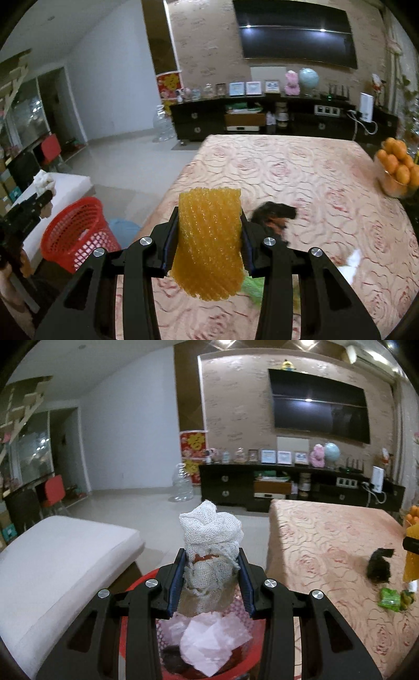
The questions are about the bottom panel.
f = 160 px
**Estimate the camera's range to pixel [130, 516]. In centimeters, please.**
It's roughly 164.4 centimeters from the lens.

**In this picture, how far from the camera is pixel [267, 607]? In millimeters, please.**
Somewhere near 64 millimeters.

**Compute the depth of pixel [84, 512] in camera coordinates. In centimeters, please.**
Approximately 194.3 centimeters.

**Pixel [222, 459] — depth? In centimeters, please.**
Pixel [222, 459] sits about 147.2 centimeters away.

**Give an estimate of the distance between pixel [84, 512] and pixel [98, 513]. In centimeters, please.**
That's roughly 41.0 centimeters.

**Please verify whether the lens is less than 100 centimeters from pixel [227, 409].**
No.

